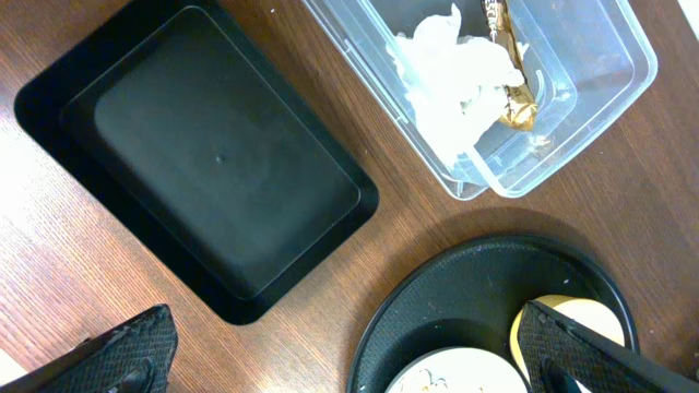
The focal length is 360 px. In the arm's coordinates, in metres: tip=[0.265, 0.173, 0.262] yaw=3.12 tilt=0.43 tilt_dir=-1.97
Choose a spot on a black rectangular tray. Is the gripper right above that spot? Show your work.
Black rectangular tray: pixel (164, 112)
Where the gripper would land: (303, 215)
Error right in the image ≈ -0.132 m
Error up in the image ≈ 0.098 m
Image right, in the arm's axes = (cos(yaw), sin(yaw)) = (cos(3.12), sin(3.12)) = (-1.000, 0.022)
Image up, in the arm's axes = (-sin(yaw), cos(yaw)) = (-0.022, -1.000)
Move = error right × image right + error up × image up = -0.132 × (-1.000, 0.022) + 0.098 × (-0.022, -1.000) = (0.130, -0.101) m
New position = tip + move = (0.265, 0.173) + (0.130, -0.101) = (0.395, 0.072) m
Distance to move = √(0.130² + (-0.101)²) = 0.165 m
Lined up (within 0.02 m)? 0.165 ≥ 0.02, so no
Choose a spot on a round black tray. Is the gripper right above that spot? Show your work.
Round black tray: pixel (452, 307)
Where the gripper would land: (303, 215)
Error right in the image ≈ 0.166 m
Error up in the image ≈ -0.104 m
Image right, in the arm's axes = (cos(yaw), sin(yaw)) = (cos(3.12), sin(3.12)) = (-1.000, 0.022)
Image up, in the arm's axes = (-sin(yaw), cos(yaw)) = (-0.022, -1.000)
Move = error right × image right + error up × image up = 0.166 × (-1.000, 0.022) + (-0.104) × (-0.022, -1.000) = (-0.164, 0.108) m
New position = tip + move = (0.265, 0.173) + (-0.164, 0.108) = (0.101, 0.281) m
Distance to move = √((-0.164)² + 0.108²) = 0.196 m
Lined up (within 0.02 m)? 0.196 ≥ 0.02, so no
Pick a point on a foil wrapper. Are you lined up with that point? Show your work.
Foil wrapper: pixel (518, 118)
Where the gripper would land: (303, 215)
Error right in the image ≈ 0.219 m
Error up in the image ≈ 0.104 m
Image right, in the arm's axes = (cos(yaw), sin(yaw)) = (cos(3.12), sin(3.12)) = (-1.000, 0.022)
Image up, in the arm's axes = (-sin(yaw), cos(yaw)) = (-0.022, -1.000)
Move = error right × image right + error up × image up = 0.219 × (-1.000, 0.022) + 0.104 × (-0.022, -1.000) = (-0.221, -0.099) m
New position = tip + move = (0.265, 0.173) + (-0.221, -0.099) = (0.044, 0.074) m
Distance to move = √((-0.221)² + (-0.099)²) = 0.242 m
Lined up (within 0.02 m)? 0.242 ≥ 0.02, so no
